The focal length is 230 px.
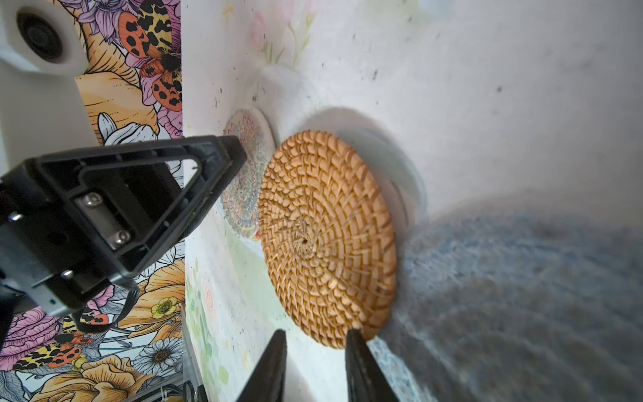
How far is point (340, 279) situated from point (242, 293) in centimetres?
16.6

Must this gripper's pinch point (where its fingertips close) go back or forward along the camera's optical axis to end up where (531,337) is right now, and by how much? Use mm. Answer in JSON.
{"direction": "back", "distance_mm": 35}

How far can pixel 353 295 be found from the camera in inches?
3.99

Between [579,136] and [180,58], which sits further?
[180,58]

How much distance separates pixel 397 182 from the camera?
0.09 metres

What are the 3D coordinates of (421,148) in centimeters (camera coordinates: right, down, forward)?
(3.9, -2.2, 8.2)

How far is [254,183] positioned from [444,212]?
0.451 feet

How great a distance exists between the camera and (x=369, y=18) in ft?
0.31

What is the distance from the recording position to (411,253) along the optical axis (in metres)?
0.08

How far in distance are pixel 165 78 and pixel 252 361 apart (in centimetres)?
45.0

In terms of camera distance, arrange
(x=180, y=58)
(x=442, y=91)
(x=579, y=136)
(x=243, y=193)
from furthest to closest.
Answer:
(x=180, y=58) → (x=243, y=193) → (x=442, y=91) → (x=579, y=136)

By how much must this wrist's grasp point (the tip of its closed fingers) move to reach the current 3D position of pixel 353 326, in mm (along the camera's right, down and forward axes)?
(18, -2, 8)

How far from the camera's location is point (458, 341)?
73mm

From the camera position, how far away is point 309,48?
0.12 meters

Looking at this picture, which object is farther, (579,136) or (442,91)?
(442,91)

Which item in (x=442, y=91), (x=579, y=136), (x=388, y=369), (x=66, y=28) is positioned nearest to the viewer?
(x=579, y=136)

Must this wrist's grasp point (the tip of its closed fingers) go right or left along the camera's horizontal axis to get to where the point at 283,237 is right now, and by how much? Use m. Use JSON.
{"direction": "left", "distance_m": 0.019}

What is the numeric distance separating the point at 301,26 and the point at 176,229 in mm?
126

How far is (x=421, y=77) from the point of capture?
3.14 inches

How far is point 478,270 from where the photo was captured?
0.07 meters

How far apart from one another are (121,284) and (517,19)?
18.9 cm

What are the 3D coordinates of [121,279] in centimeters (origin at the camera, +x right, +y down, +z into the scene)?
(-10.2, 3.3, 11.9)

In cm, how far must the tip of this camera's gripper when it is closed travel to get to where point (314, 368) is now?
7.1

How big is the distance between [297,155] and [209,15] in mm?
227

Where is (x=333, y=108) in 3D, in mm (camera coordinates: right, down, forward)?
(9, -50, 114)

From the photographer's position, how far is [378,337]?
0.324ft

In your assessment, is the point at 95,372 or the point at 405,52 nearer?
the point at 405,52
